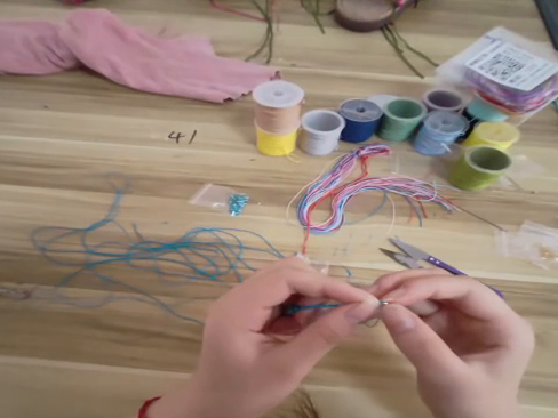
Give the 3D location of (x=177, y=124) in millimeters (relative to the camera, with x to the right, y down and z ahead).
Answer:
(-126, -134, 467)

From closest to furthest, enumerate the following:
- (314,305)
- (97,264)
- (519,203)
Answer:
(314,305) < (97,264) < (519,203)

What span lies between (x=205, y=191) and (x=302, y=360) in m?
0.279

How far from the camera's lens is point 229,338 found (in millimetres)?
157

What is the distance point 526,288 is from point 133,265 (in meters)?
0.371

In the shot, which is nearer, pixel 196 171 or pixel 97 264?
pixel 97 264

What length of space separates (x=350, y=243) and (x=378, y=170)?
0.127 meters

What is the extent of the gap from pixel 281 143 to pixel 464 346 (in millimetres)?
325

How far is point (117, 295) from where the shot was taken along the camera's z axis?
31.1 cm

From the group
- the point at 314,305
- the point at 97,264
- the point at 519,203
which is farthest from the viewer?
the point at 519,203

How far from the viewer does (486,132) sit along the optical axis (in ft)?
1.354

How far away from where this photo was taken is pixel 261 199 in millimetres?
388

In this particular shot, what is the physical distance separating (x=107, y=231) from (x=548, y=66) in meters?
0.460

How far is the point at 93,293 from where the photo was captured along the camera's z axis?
0.312 m

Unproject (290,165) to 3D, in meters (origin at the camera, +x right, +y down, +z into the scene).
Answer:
(0.012, -0.063, 0.423)

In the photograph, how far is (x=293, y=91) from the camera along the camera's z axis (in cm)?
37.4

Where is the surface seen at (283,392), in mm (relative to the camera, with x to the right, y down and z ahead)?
(2, 114, 152)

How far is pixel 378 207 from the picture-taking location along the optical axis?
0.384m

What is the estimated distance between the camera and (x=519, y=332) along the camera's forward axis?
161 mm

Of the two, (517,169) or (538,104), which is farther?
(517,169)

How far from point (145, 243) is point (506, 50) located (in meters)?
0.419

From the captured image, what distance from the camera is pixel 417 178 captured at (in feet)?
1.350
